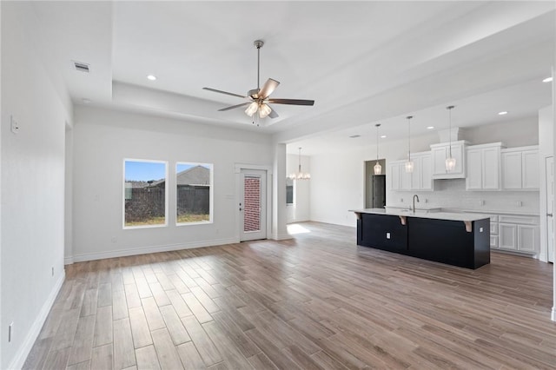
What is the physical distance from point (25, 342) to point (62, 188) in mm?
2451

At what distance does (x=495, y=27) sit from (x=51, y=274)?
5.83 m

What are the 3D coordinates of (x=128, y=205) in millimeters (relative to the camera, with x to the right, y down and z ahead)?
(-3277, 446, 5711)

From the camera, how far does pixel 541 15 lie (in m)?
2.39

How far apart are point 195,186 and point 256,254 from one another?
2.33m

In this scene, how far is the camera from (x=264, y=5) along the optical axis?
9.09ft

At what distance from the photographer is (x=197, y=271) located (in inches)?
178

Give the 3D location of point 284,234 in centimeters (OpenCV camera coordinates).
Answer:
(19, 143, 748)

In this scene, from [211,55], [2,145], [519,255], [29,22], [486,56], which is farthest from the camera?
[519,255]

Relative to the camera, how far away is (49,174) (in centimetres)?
318

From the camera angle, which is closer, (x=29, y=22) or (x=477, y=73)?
(x=29, y=22)

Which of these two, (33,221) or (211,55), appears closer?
(33,221)

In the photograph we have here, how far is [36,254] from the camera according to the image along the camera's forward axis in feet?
8.77

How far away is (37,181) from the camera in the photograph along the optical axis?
2676mm

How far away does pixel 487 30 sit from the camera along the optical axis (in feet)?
8.89

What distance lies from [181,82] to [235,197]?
10.4 feet

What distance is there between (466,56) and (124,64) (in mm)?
4733

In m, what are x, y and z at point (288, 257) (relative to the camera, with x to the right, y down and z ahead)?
(0.23, 1.52, 5.47)

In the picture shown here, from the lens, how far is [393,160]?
8.66 m

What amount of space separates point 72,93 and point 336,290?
5.37 m

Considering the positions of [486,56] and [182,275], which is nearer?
[486,56]

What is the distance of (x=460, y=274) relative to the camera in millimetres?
4359

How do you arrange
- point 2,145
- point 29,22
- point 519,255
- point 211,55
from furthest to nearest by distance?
point 519,255 > point 211,55 > point 29,22 > point 2,145
